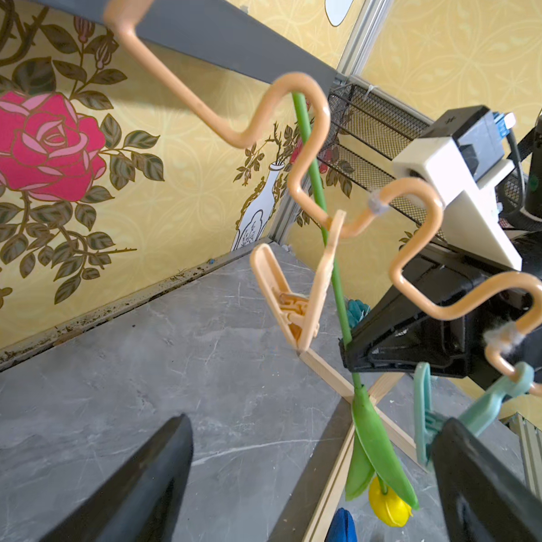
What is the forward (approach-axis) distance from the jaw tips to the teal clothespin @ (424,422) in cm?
2.3 centimetres
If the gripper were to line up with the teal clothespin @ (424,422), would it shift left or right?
Right
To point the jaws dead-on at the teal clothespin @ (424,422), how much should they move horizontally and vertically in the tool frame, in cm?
Right 5.0 centimetres; down 2.6 centimetres
